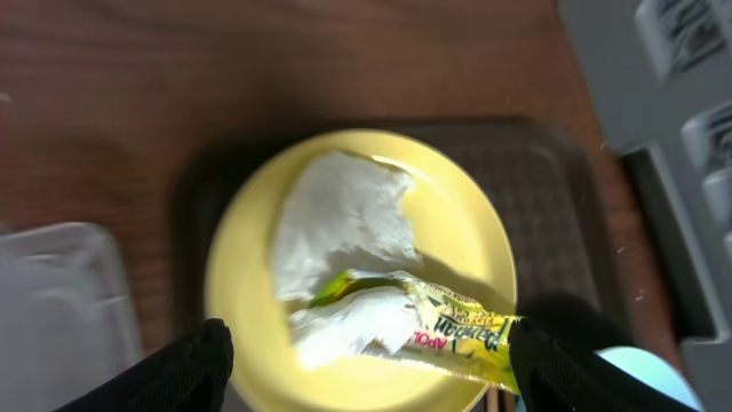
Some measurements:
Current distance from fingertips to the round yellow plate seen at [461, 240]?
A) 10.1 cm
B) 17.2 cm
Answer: B
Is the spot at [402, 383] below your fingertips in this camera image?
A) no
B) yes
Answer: B
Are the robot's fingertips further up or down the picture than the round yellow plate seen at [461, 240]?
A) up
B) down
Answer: B
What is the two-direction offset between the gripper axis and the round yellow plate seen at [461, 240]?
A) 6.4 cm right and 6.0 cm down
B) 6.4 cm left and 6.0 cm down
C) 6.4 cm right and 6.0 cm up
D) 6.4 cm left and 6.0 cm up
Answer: A
